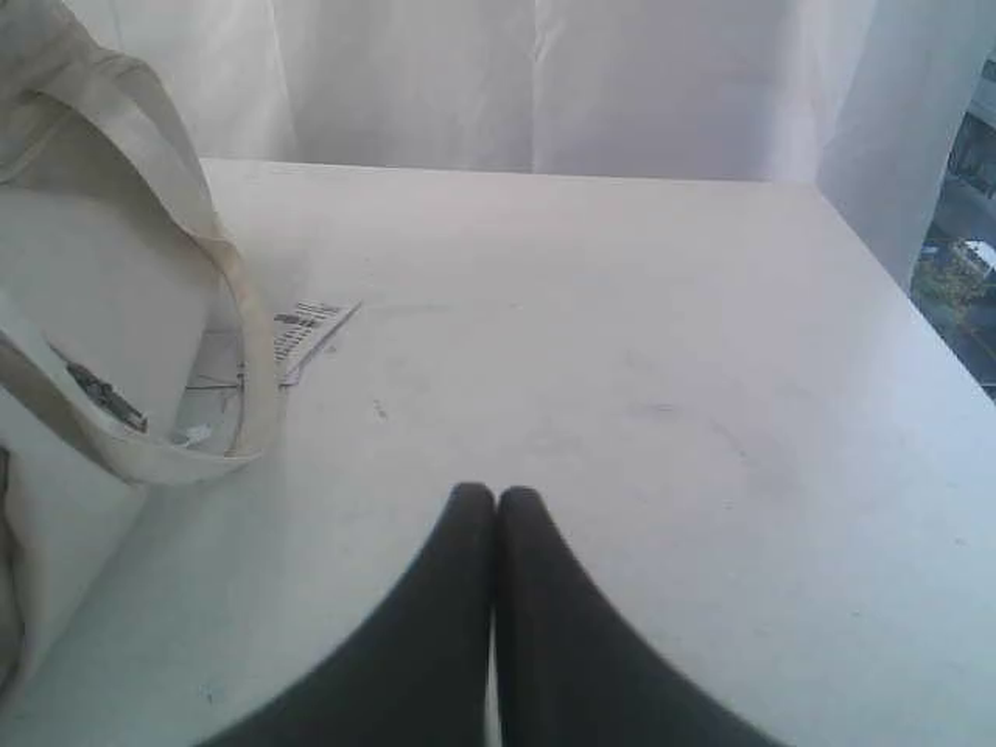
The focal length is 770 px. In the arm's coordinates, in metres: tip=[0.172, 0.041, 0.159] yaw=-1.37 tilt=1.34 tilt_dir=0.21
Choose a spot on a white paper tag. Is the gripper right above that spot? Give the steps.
White paper tag: pixel (307, 326)
Spot straight below the gripper: below the picture
Offset right in the picture: about -0.122 m
Offset up in the picture: about 0.330 m
Picture right, in the arm's axes = (cos(yaw), sin(yaw)) = (cos(-1.37), sin(-1.37)) = (0.199, -0.980)
Picture up, in the arm's axes = (-sin(yaw), cos(yaw)) = (0.980, 0.199)
Move = offset right * picture right + offset up * picture up = -0.122 * (0.199, -0.980) + 0.330 * (0.980, 0.199) = (0.299, 0.185) m
New position = tip + move = (0.172, 0.041) + (0.299, 0.185) = (0.471, 0.226) m
Distance to move = sqrt(0.299^2 + 0.185^2) = 0.352 m
Lined up (within 0.02 m)? 0.352 >= 0.02, so no
